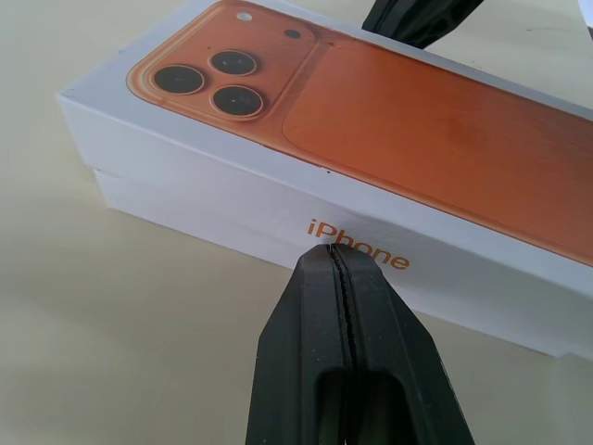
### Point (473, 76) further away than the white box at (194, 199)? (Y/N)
Y

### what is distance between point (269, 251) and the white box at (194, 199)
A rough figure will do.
The distance is about 3 cm.

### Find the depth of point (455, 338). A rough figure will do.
Roughly 12 cm from the viewpoint.

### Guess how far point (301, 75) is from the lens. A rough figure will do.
Somewhere near 11 cm.

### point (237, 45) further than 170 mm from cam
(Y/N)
N

